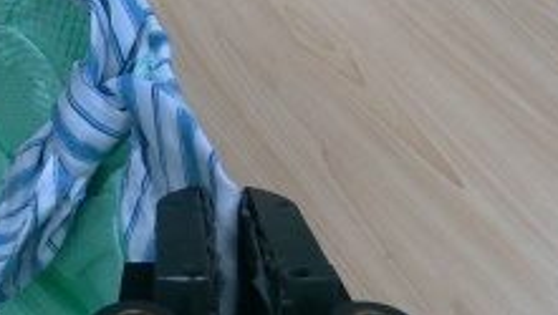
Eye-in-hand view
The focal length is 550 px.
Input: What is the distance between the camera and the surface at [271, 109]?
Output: 273 millimeters
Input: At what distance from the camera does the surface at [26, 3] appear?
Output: 114 millimeters
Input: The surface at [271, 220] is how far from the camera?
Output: 88 millimeters
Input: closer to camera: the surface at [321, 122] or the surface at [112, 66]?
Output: the surface at [112, 66]
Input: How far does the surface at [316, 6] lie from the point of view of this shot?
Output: 321 millimeters
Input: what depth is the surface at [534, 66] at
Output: 360 millimeters
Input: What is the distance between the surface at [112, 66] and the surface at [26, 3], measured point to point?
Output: 28 millimeters
